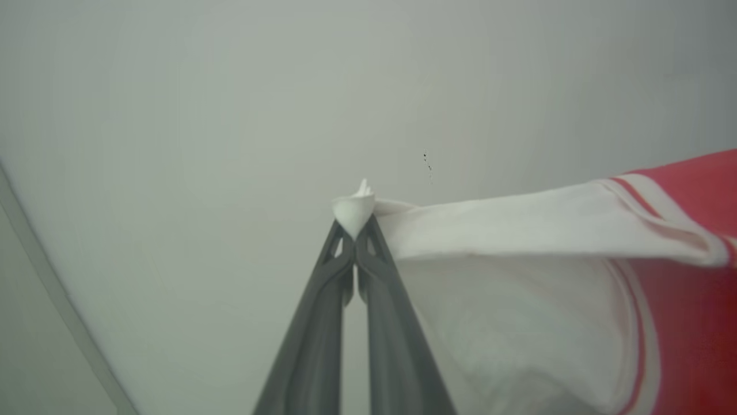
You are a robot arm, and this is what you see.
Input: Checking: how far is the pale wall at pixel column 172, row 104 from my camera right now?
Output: approximately 54.3 cm
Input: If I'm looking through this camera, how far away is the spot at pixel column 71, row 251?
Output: approximately 49.8 cm
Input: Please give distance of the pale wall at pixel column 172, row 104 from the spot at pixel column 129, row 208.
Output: approximately 22.1 cm
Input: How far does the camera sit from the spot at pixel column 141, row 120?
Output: approximately 53.8 cm
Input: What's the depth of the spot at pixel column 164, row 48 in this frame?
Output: approximately 54.0 cm
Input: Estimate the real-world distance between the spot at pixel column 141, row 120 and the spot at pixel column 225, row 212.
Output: approximately 24.4 cm
